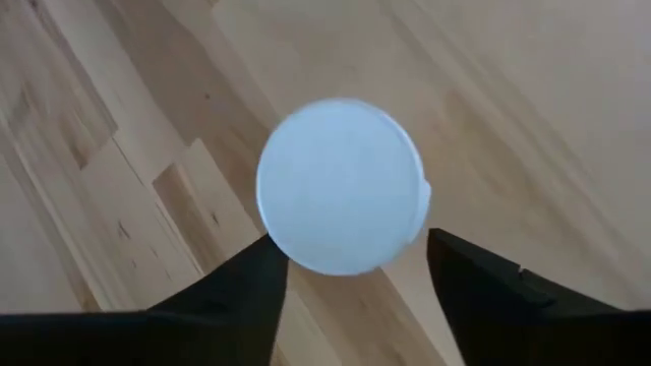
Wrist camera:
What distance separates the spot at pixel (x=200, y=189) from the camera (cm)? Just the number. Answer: 17.9
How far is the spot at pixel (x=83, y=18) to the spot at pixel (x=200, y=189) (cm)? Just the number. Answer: 13.3
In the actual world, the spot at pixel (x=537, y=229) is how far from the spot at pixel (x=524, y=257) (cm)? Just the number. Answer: 1.2
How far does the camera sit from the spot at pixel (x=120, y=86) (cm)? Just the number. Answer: 19.3
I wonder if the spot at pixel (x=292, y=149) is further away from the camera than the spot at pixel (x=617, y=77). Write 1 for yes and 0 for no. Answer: 0
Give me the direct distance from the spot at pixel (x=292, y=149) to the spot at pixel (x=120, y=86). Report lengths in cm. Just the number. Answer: 16.4
